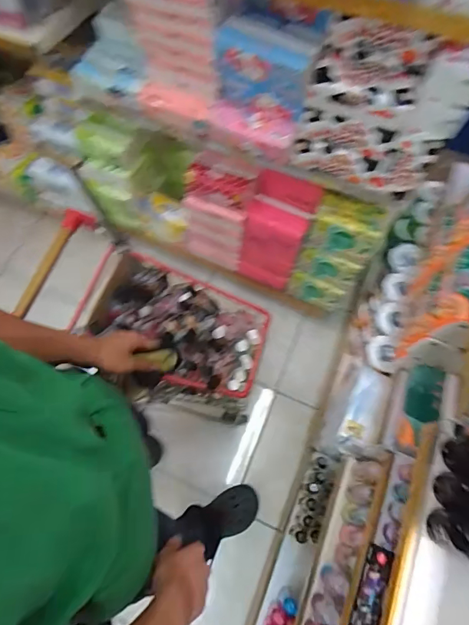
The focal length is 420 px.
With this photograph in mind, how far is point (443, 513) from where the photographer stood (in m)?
0.636

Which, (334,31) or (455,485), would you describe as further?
(334,31)

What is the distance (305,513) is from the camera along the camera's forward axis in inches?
47.30

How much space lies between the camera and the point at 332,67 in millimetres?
789

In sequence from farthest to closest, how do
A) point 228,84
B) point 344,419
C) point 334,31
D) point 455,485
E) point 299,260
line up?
point 299,260
point 344,419
point 228,84
point 334,31
point 455,485

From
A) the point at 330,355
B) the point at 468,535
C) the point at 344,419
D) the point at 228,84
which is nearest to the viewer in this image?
the point at 468,535

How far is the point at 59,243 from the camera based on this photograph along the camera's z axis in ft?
3.092

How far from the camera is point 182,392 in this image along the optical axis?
106.0cm

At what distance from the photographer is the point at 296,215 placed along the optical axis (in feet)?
3.902

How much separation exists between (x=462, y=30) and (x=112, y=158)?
90.9 centimetres

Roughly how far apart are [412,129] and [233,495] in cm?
112.3

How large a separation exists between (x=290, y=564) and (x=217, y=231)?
0.961 meters

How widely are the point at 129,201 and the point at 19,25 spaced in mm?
593

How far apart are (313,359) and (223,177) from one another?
2.432 ft

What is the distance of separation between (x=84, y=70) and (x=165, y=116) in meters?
0.248

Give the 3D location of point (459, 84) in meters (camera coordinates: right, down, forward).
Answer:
(0.382, -0.391, 0.715)

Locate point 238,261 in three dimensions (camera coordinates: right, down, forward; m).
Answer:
(0.011, -0.183, 1.471)

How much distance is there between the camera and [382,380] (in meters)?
1.097

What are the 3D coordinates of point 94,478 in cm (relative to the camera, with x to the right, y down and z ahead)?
(-13.6, 15.8, 40.9)

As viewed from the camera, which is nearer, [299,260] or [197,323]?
[197,323]

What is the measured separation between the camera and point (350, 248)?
1.210 meters

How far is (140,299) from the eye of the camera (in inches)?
39.38

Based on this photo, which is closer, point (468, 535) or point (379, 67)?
point (468, 535)
